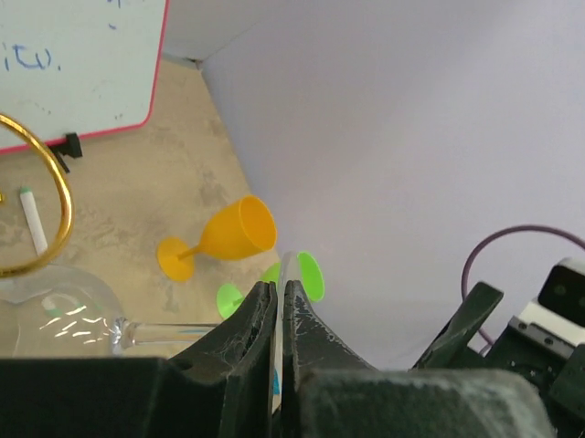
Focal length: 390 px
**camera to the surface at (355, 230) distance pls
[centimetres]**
86.0cm

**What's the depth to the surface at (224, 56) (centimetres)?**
92.8cm

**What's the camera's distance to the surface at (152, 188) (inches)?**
25.2in

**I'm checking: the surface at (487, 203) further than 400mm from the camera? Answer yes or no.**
Yes

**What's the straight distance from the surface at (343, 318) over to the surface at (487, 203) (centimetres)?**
39.8cm

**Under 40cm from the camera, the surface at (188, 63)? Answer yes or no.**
No

